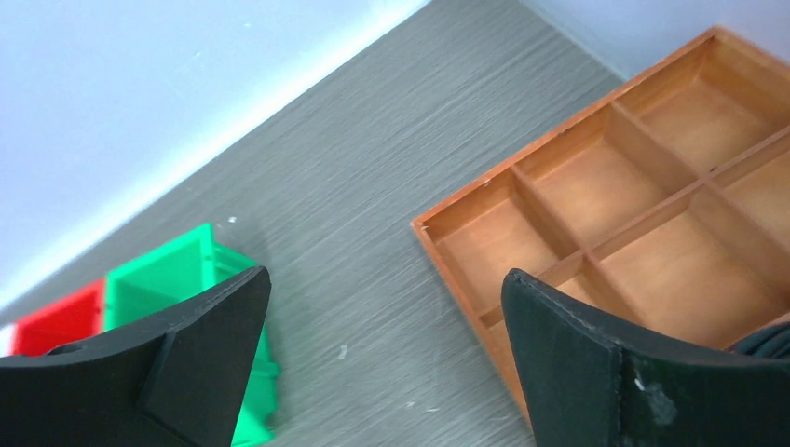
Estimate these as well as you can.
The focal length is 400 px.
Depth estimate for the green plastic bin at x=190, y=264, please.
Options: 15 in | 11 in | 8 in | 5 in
15 in
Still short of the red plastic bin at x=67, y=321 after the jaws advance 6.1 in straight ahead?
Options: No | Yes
No
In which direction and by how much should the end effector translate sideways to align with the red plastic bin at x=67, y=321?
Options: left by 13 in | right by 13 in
left by 13 in
